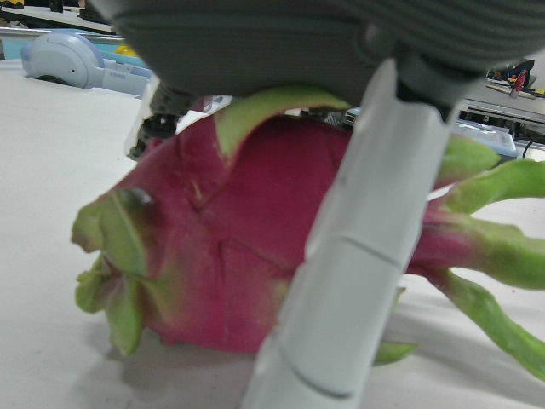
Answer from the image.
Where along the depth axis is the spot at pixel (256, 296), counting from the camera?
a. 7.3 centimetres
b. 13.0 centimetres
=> b. 13.0 centimetres
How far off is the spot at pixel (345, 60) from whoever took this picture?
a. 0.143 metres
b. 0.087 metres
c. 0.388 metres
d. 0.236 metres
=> b. 0.087 metres
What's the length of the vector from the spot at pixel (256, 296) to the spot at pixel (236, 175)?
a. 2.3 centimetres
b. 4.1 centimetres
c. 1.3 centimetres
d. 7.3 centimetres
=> b. 4.1 centimetres
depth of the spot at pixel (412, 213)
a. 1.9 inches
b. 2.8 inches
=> b. 2.8 inches
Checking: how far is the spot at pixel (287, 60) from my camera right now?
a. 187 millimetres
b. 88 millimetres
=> b. 88 millimetres
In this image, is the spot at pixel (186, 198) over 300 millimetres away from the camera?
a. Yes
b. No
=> b. No
